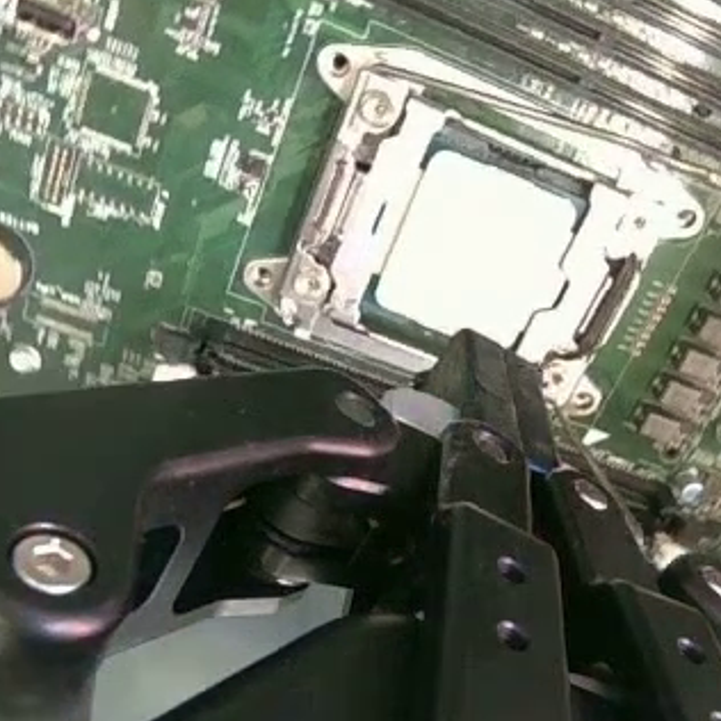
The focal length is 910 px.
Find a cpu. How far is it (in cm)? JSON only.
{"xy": [475, 231], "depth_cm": 22.5}
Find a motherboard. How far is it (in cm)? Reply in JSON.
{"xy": [131, 117], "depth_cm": 21.8}
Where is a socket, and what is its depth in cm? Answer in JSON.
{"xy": [336, 231], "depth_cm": 22.6}
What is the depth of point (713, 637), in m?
0.098
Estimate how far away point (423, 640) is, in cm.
8.5
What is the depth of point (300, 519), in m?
0.108
